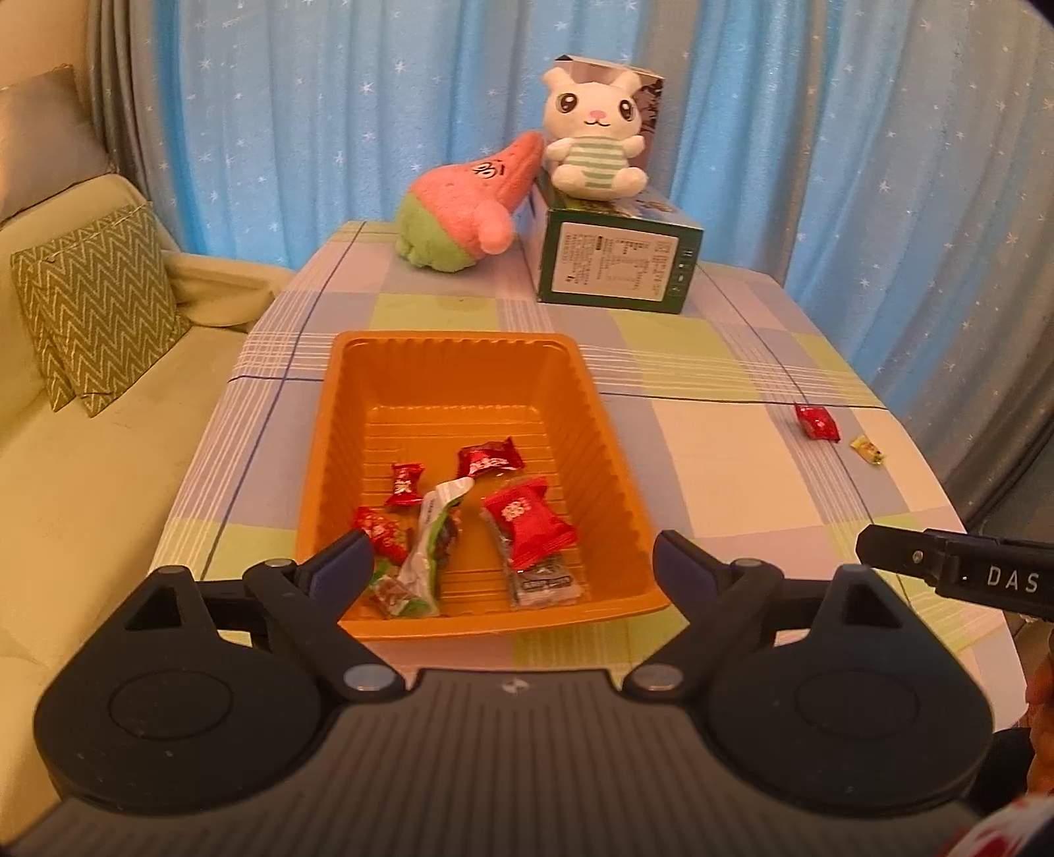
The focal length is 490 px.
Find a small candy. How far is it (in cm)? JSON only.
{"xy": [488, 456], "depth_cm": 38.7}
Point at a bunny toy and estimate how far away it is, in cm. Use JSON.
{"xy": [594, 120], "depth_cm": 50.6}
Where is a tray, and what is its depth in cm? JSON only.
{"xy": [400, 397], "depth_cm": 43.4}
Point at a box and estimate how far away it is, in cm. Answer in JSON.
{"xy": [624, 254], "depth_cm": 57.8}
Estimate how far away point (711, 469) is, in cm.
43.0
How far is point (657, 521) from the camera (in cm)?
37.8
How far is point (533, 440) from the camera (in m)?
0.429
